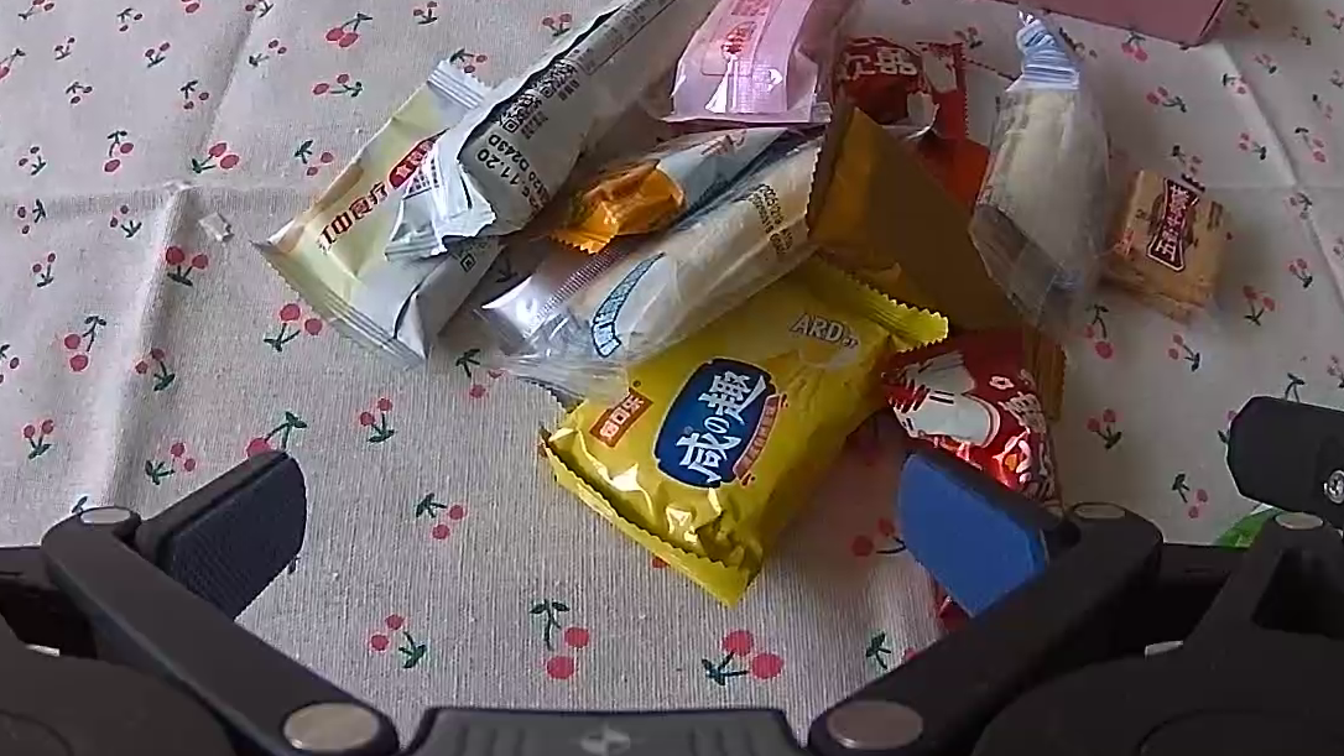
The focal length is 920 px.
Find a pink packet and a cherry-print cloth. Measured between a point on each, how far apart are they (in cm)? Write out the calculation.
Pink packet: at (756, 58), depth ≈ 23.7 cm
Cherry-print cloth: at (21, 327), depth ≈ 24.3 cm
Gap across the image ≈ 23.2 cm
Depth gap = 24.3 - 23.7 = 0.6 cm
Total distance = √(gap across the image² + depth gap²) = √(23.2² + 0.6²) = 23.2 cm
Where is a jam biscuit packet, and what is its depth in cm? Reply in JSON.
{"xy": [722, 432], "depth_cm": 20.0}
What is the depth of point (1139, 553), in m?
0.079
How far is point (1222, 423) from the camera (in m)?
0.223
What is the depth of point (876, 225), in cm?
20.9
